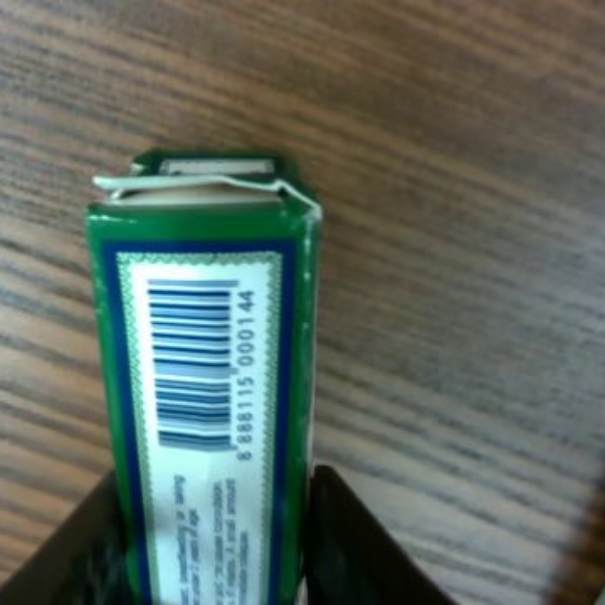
(1) Tell me whether the teal packet at (202,226) is above or below the gripper axis in the wrist view, and how far. Report lengths in centimetres. Answer in a sentence.
Solution: It's 5.2cm up.
